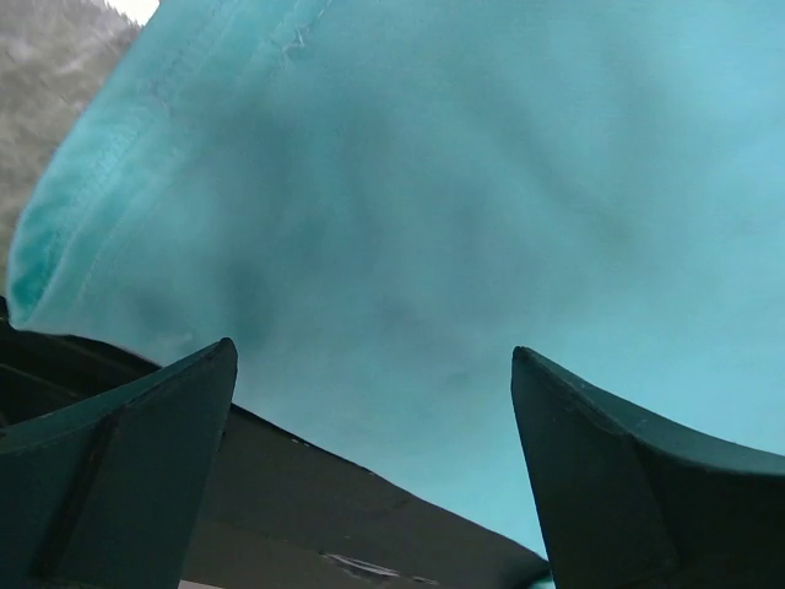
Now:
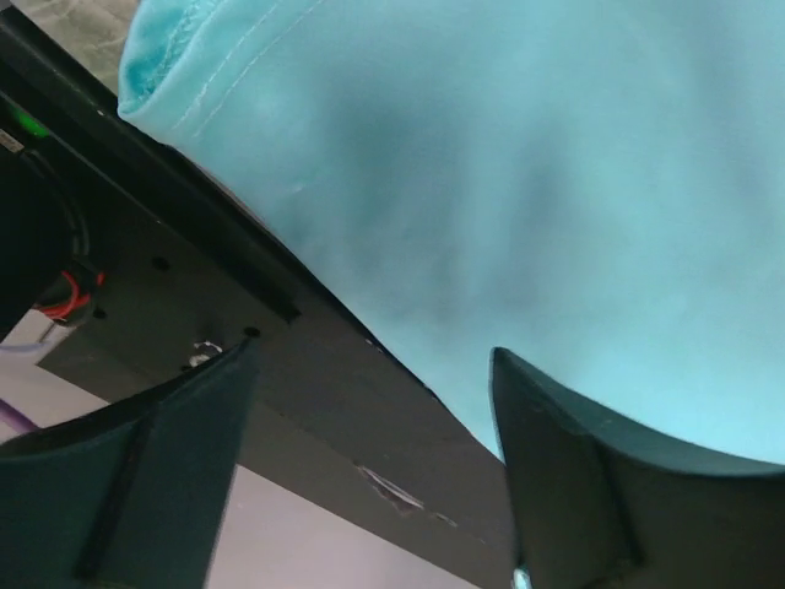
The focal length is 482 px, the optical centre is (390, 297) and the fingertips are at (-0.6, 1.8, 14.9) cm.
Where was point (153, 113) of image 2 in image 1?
[45, 313]
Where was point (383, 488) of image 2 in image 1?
[354, 568]
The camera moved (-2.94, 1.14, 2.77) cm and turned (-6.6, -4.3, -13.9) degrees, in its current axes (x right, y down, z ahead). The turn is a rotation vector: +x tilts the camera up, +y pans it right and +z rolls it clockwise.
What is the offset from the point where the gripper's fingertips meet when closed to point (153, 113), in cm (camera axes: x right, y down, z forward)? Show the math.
Match in image 1: (45, 313)
Lens distortion: small
Corrected for the turn = (45, 313) rotated by (6.6, 4.3, 13.9) degrees = (105, 182)
Shift in y = 182 − 113 = 69 px
Pixels from centre = 182 − 297 = -115 px
Depth = (focal length × move down − pixels from centre × move ahead) ÷ shift = (482 × 1.14 − (-115) × 2.77) ÷ 69 = (549.48 − (-318.55)) ÷ 69 = 868.03 ÷ 69 = 12.6 cm
Right of the camera = (x − centre x) × depth ÷ focal length = (153 − 390) × 12.6 ÷ 482 = -6.2 cm
Down from the camera = (y − centre y) × depth ÷ focal length = (113 − 297) × 12.6 ÷ 482 = -4.8 cm
Offset = (right, down, depth) − fingertips = (-6.2, -4.8, 12.6) − (-0.6, 1.8, 14.9) = (-5.6, -6.6, -2.3) cm
Between the fingers? no
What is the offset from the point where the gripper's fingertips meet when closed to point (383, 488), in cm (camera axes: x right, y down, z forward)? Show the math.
Match in image 1: (354, 568)
Lens distortion: small
Corrected for the turn = (354, 568) rotated by (6.6, 4.3, 13.9) degrees = (337, 487)
Shift in x = 337 − 383 = -46 px
Pixels from centre = 337 − 390 = -53 px
Depth = (focal length × move right − pixels from centre × move ahead) ÷ shift = (482 × (-2.94) − (-53) × 2.77) ÷ (-46) = (-1417.08 − (-146.81)) ÷ (-46) = -1270.27 ÷ (-46) = 27.6 cm
Right of the camera = (x − centre x) × depth ÷ focal length = (383 − 390) × 27.6 ÷ 482 = -0.4 cm
Down from the camera = (y − centre y) × depth ÷ focal length = (488 − 297) × 27.6 ÷ 482 = 10.9 cm
Offset = (right, down, depth) − fingertips = (-0.4, 10.9, 27.6) − (-0.6, 1.8, 14.9) = (0.2, 9.1, 12.7) cm
Between the fingers? no
